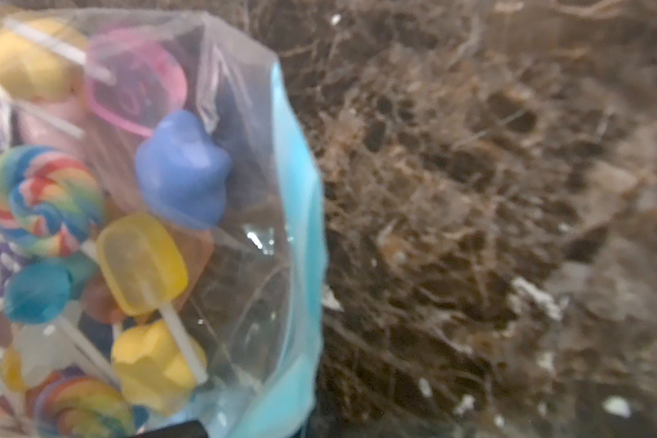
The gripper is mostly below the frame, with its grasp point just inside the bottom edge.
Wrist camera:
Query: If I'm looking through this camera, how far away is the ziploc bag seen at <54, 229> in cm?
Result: 10.3
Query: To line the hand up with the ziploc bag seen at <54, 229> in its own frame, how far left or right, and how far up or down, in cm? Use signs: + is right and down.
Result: (-6.2, -3.1)
